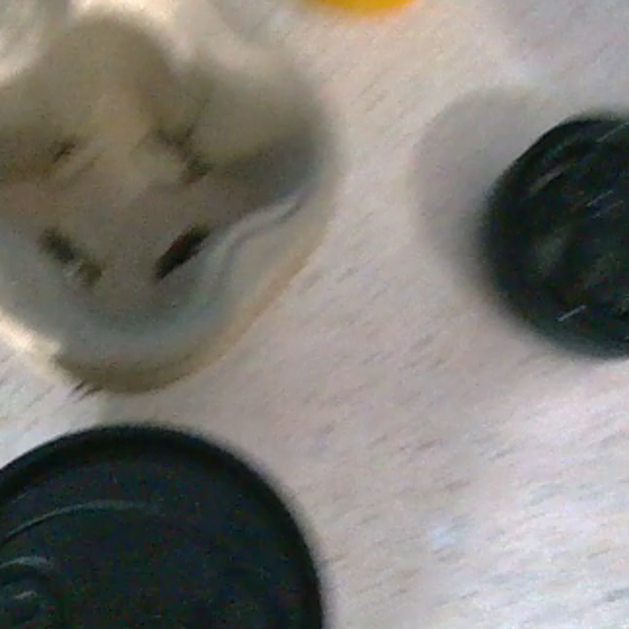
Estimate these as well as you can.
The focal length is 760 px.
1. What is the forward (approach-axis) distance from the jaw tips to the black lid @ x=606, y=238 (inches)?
Roughly 8.1 in.
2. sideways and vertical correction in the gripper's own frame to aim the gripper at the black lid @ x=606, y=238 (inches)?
Right by 4.0 in, down by 1.4 in.
